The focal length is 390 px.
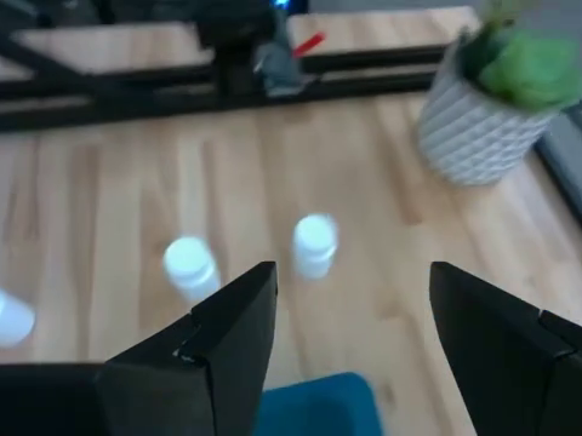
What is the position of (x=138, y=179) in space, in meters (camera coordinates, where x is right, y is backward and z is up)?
(-0.173, -0.469, 0.044)

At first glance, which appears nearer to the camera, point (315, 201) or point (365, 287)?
point (365, 287)

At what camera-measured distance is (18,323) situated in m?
0.367

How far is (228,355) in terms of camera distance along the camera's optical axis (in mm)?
66

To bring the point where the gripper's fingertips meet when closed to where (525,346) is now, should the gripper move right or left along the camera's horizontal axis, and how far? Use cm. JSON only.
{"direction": "right", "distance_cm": 1.9}

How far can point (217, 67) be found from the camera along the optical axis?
0.483 metres

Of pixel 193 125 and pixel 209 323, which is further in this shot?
pixel 193 125

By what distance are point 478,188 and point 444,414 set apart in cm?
26.4

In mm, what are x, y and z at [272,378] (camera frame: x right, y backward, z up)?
(-16, -361, -145)

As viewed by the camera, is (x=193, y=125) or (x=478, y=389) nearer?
(x=478, y=389)

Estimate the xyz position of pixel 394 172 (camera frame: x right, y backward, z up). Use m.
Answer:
(0.128, -0.477, 0.056)

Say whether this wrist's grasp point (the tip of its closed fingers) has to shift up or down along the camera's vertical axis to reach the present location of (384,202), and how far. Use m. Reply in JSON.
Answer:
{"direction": "up", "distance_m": 0.035}

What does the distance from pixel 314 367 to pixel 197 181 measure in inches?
9.68

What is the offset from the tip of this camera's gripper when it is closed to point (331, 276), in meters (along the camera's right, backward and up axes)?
(0.023, -0.301, -0.043)

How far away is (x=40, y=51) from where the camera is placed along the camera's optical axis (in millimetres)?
428

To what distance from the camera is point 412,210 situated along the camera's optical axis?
0.450 metres

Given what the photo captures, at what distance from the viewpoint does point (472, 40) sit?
37.5 centimetres

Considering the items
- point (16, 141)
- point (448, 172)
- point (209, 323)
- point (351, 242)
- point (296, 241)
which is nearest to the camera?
point (209, 323)

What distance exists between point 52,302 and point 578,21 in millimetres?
2811

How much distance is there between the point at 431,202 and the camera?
17.91 inches

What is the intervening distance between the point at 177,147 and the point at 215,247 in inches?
5.79

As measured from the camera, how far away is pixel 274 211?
44.8cm

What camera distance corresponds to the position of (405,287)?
0.403 meters

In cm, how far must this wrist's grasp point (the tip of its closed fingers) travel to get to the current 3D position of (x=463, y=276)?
2.7

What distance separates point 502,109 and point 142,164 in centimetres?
39.7

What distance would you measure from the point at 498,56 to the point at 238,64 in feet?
0.930

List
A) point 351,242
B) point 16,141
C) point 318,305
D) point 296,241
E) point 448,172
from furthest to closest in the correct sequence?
point 16,141 → point 448,172 → point 351,242 → point 318,305 → point 296,241
